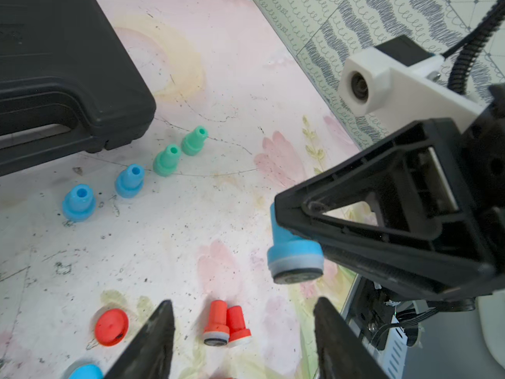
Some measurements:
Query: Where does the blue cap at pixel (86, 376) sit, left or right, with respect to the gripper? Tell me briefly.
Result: The blue cap at pixel (86, 376)? left.
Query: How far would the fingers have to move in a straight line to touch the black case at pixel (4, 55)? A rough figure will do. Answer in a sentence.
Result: The fingertips are 26cm from the black case at pixel (4, 55).
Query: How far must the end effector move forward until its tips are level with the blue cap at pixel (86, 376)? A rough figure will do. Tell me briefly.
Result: Approx. 5cm.
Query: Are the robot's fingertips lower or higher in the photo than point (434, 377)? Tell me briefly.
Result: The robot's fingertips are higher in the photo.
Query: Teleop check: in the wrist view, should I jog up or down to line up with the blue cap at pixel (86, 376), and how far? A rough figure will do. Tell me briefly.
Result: 14cm down in the wrist view.
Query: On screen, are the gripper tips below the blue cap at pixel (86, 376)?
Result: No.
